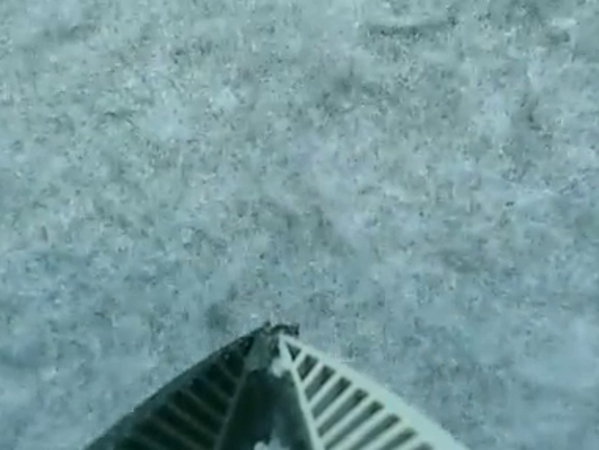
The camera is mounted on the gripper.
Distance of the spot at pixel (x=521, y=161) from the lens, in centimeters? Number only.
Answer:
16.6
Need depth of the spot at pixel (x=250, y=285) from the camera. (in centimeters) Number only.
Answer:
15.6
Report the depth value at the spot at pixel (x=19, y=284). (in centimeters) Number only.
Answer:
15.6
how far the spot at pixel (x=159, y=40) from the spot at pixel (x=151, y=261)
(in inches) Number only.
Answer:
2.2
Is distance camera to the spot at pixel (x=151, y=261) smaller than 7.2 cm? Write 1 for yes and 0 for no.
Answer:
0
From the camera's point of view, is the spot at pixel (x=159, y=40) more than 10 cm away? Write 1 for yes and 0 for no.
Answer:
1
